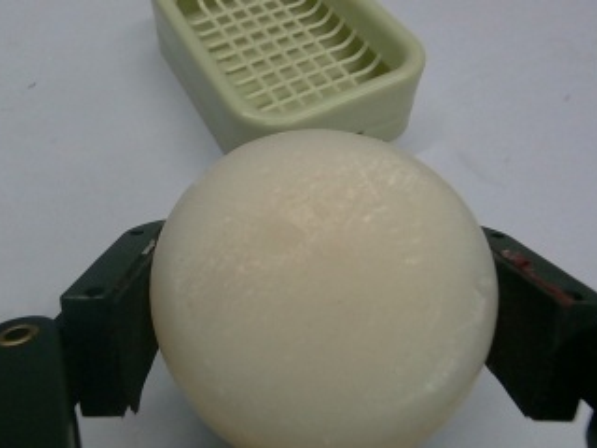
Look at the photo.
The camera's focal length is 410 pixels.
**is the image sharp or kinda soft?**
It's a bit soft and grainy, but the main shapes are still clear.

**Give an estimate of the distance between the dish at 286,64 and the spot at pixel 491,126. I need it in cm. Digits only.**
9.7

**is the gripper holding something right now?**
Yes, there's a round off-white object between its jaws.

**I'd like the distance from the camera to the dish at 286,64. I need it in cm. Digits only.**
17.9

**I want the one farther from the camera, the spot at pixel 8,45 or the spot at pixel 571,407.**
spot at pixel 8,45

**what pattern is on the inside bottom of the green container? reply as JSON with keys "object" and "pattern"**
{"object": "green container", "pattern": "open grid"}

